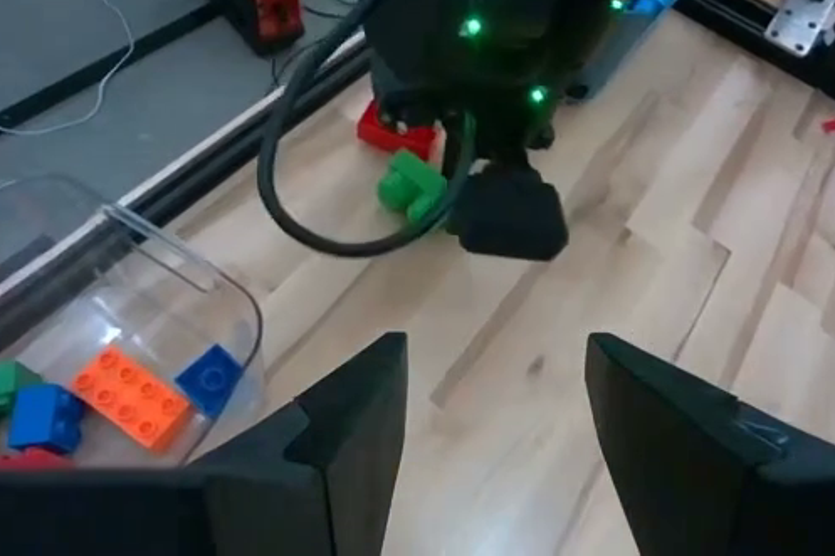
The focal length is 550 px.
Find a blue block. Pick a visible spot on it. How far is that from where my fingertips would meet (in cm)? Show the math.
Where the fingertips would meet: at (500, 354), depth ~ 11.0 cm
Blue block: at (47, 412), depth ~ 30.0 cm
Ahead = object depth - fingertip depth = 30.0 - 11.0 = 19.0 cm
Right of the fingertips ~ -23.4 cm
Down from the fingertips ~ 6.6 cm
Distance = sqrt(ahead**2 + right**2 + down**2) = sqrt(19.0**2 + (-23.4)**2 + 6.6**2) = 30.9 cm
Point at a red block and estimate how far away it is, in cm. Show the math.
Position in the image: (399, 141)
Edges: (362, 118), (430, 149)
Size in the image = sqrt((430 - 362)**2 + (149 - 118)**2) = 75 px
Actual size ~ 6.5 cm
Distance from the camera = focal length * actual size / size in the image = 550 * 6.5 / 75 = 47.7 cm
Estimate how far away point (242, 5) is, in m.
1.553
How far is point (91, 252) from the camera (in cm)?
37.0
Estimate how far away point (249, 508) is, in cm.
4.2
